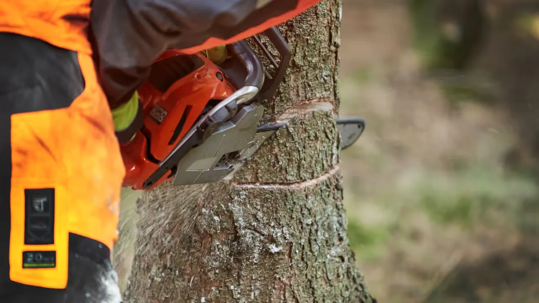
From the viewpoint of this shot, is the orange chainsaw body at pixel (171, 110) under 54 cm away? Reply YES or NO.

NO

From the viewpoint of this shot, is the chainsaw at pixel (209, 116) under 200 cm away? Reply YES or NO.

YES

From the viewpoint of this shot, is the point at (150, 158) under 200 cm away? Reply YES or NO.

YES

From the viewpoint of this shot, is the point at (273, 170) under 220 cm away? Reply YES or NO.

YES

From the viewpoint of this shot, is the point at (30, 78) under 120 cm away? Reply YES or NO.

YES

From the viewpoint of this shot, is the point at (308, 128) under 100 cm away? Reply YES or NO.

NO

